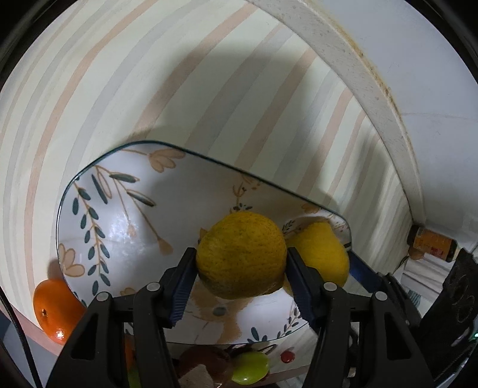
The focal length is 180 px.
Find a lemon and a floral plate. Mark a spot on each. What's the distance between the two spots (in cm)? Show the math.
Lemon: pixel (240, 255), depth ≈ 9.5 cm
Floral plate: pixel (99, 238), depth ≈ 10.0 cm
Offset in the image plane ≈ 10.1 cm
Depth offset = 10.0 - 9.5 = 0.5 cm
Distance = √(offset in the image plane² + depth offset²) = √(10.1² + 0.5²) = 10.1 cm
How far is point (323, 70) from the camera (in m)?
0.142
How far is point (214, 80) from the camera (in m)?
0.114
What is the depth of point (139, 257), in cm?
11.7
